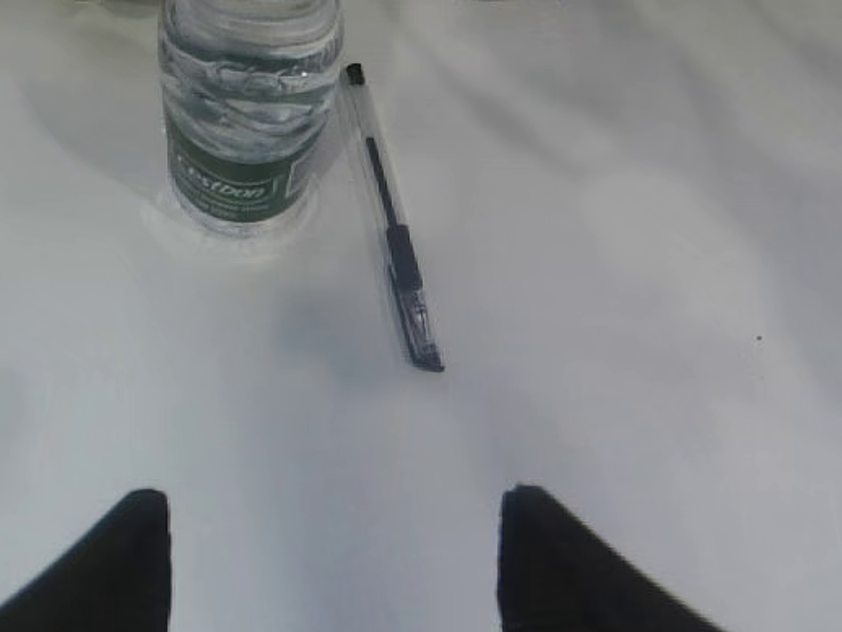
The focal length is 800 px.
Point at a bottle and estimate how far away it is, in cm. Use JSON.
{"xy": [251, 39], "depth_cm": 23.3}
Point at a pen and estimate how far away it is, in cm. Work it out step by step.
Location: (403, 267)
Edges: (351, 64), (427, 370)
Size in the image = sqrt((427 - 351)**2 + (370 - 64)**2) = 315 px
Physical size ~ 15.0 cm
Depth = focal length * physical size / size in the image = 800 * 15.0 / 315 = 38.1 cm
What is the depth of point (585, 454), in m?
0.348
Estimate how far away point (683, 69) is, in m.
0.408
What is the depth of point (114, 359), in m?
0.330
